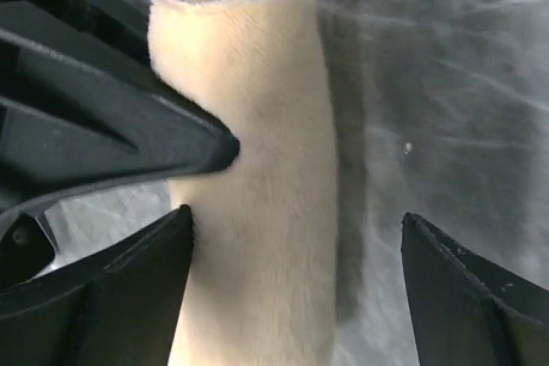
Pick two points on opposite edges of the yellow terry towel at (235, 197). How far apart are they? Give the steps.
True size ≈ 5.4 cm
Endpoints: (172, 202), (336, 191)
Size in pixels = √((336 - 172)² + (202 - 191)²) = 164 px
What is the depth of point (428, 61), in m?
0.148
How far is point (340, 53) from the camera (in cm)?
15.9
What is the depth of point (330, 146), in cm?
15.3
